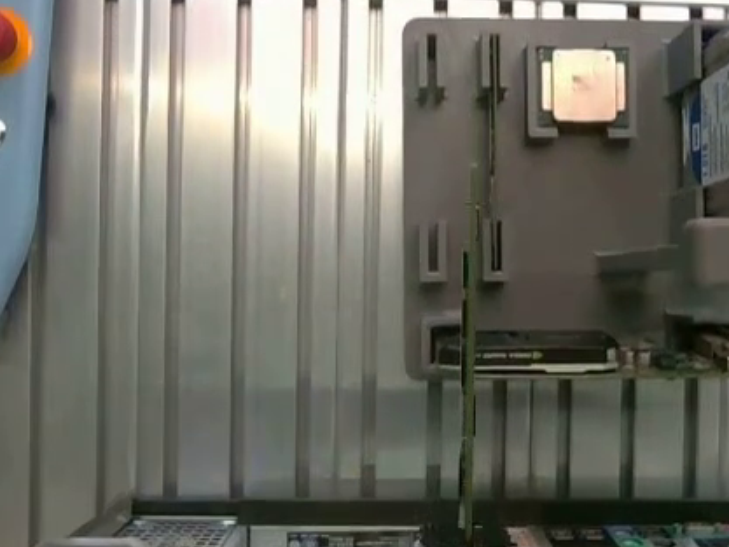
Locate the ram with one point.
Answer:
(469, 352)

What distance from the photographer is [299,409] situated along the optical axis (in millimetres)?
420

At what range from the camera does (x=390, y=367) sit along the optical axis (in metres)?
0.42

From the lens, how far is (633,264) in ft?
1.13

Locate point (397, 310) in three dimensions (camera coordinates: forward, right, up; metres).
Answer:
(0.417, 0.021, -0.022)

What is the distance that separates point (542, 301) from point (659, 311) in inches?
2.85

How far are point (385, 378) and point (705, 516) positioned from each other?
0.21m

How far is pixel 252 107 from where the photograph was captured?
42.6 centimetres

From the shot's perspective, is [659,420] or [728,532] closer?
[728,532]

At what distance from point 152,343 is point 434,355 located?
6.81 inches

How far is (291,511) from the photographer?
403 mm

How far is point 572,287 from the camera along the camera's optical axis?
40.5 centimetres

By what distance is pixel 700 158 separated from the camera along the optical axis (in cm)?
37.4

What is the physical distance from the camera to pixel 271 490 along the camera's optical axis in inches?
16.51

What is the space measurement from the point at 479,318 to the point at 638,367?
0.334 ft

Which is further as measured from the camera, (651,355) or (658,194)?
(658,194)

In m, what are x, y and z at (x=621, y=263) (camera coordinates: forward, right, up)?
(0.364, 0.140, 0.006)

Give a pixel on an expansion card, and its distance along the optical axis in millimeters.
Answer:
[696, 359], 353 millimeters
